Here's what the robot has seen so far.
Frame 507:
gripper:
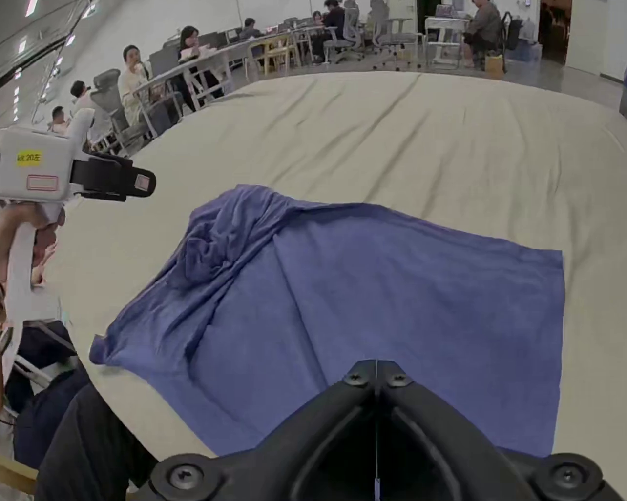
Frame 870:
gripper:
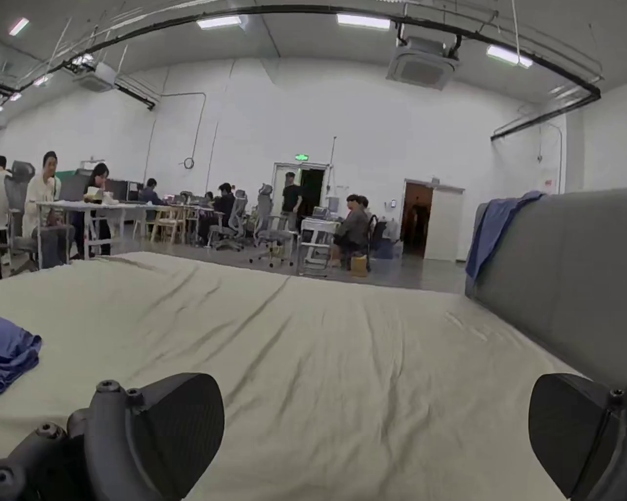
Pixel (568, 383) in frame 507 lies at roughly 0.17 meters from the camera.
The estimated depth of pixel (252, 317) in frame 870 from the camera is 0.82 meters.
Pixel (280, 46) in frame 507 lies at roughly 4.44 meters from the camera.
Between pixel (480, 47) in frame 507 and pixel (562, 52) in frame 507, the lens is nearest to pixel (480, 47) in frame 507.
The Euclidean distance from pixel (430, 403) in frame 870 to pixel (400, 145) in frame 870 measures 7.29 meters.
